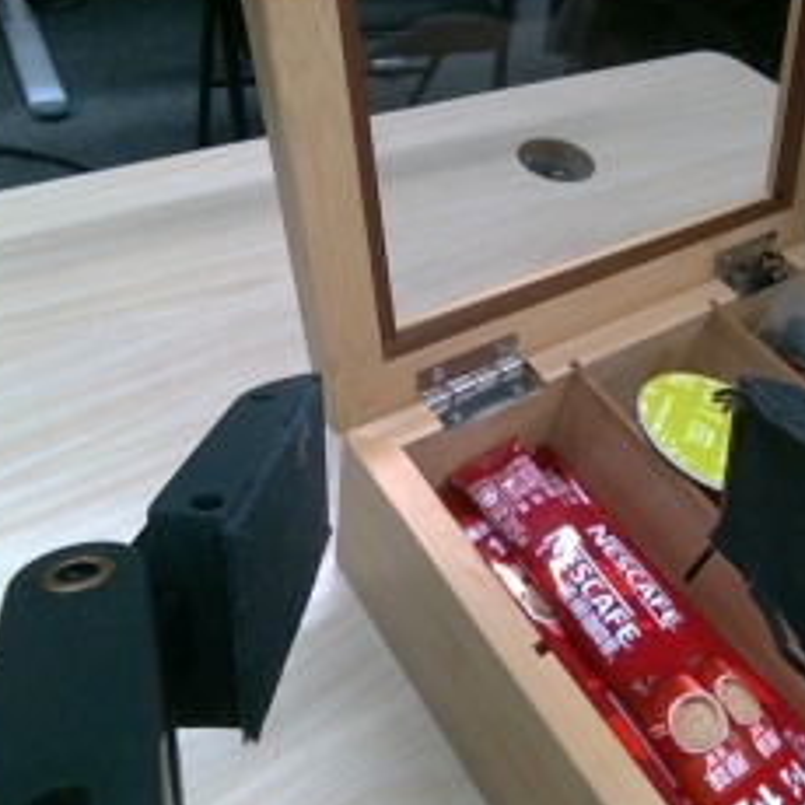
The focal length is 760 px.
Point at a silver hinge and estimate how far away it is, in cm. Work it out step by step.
Position in the image: (484, 379)
Edges: (466, 356), (490, 410)
Size in the image = √((490 - 466)² + (410 - 356)²) = 59 px
Physical size ≈ 1.8 cm
Distance = focal length · physical size / size in the image = 760 · 1.8 / 59 = 23.2 cm
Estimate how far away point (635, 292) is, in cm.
26.9
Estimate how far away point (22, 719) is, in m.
0.051
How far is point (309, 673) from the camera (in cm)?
24.4
